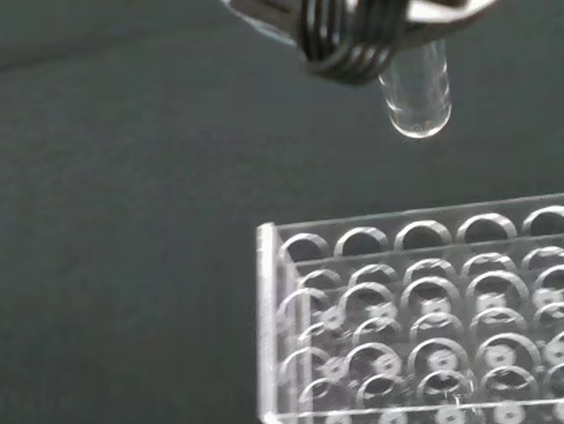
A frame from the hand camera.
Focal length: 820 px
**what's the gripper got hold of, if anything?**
It's holding a clear tube with a rounded bottom, like a test tube.

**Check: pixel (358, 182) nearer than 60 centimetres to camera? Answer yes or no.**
Yes.

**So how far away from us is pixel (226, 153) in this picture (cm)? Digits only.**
45.3

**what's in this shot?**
A gripper at the top of the frame with a clear round-ended tube, above a transparent rack with rows of round holes on a dark surface.

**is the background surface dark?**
Yes, it's a dark grey surface.

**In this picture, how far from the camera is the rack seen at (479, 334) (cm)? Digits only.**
37.3

